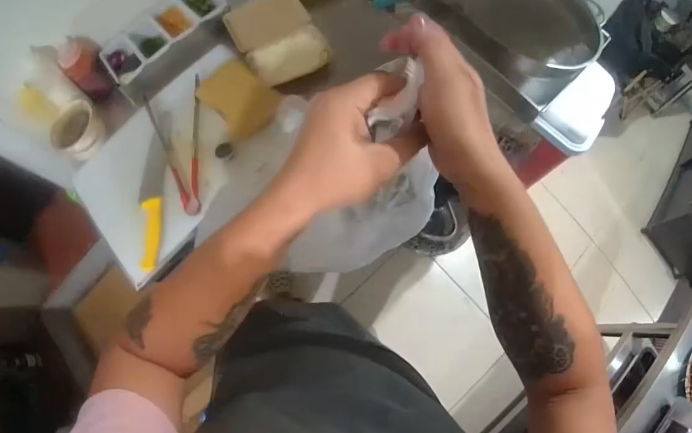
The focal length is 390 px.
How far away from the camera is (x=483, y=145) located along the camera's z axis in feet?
0.843

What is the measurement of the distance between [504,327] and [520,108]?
0.445 metres

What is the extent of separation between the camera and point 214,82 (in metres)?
0.726

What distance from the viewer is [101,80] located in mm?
710

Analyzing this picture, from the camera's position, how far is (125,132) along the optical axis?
0.697 meters

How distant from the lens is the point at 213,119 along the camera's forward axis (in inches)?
27.37

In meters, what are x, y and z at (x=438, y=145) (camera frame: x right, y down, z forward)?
(0.067, -0.051, 0.269)

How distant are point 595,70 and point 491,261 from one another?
0.553m

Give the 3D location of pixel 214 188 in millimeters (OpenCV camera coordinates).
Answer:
(-238, -51, 672)

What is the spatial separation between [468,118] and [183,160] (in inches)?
22.74

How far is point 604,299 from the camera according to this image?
1.486 metres

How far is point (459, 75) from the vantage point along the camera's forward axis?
249 millimetres

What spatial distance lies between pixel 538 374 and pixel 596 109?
54.7cm

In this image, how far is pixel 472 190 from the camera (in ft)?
0.916

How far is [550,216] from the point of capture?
4.570 feet

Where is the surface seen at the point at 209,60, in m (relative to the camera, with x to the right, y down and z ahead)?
(-0.292, -0.336, 0.747)

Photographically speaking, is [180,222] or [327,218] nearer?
[327,218]

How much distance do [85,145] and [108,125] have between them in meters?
0.082

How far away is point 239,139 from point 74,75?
405 millimetres
